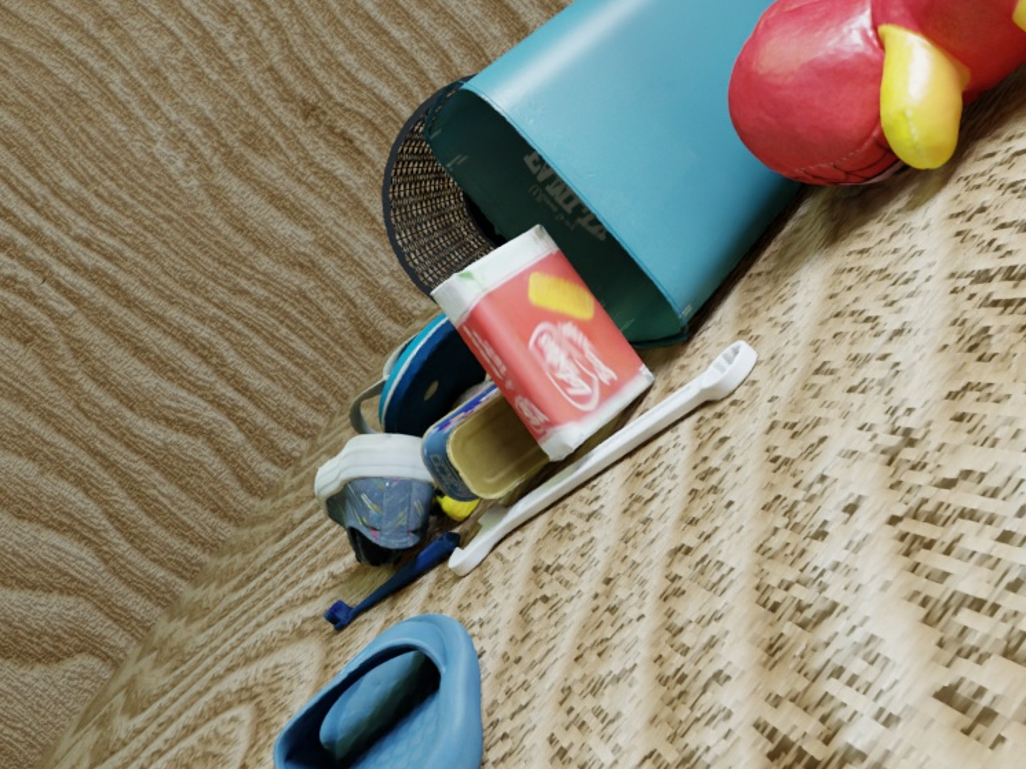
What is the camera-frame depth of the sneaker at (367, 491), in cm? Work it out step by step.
Edge pixels: (374, 432), (374, 566)
Actual size parallel to the image plane ~ 9.7 cm
Apparent size = 566 - 432 = 134 px
Focal length ~ 1260 px
Depth = focal length * actual size / apparent size = 1260 * 9.7 / 134 = 91.2 cm
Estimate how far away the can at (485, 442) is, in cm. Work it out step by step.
Edge pixels: (436, 486), (521, 421)
Actual size parallel to the image plane ~ 6.4 cm
Apparent size = sqrt((521 - 436)**2 + (486 - 421)**2) = 107 px
Depth = focal length * actual size / apparent size = 1260 * 6.4 / 107 = 75.4 cm
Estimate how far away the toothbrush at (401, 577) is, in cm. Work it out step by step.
Edge pixels: (328, 622), (459, 534)
Actual size parallel to the image plane ~ 11.0 cm
Apparent size = sqrt((459 - 328)**2 + (622 - 534)**2) = 158 px
Depth = focal length * actual size / apparent size = 1260 * 11.0 / 158 = 87.7 cm
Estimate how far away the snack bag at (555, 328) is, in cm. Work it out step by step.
Edge pixels: (482, 257), (605, 425)
Actual size parallel to the image plane ~ 11.4 cm
Apparent size = sqrt((605 - 482)**2 + (425 - 257)**2) = 208 px
Depth = focal length * actual size / apparent size = 1260 * 11.4 / 208 = 69.1 cm
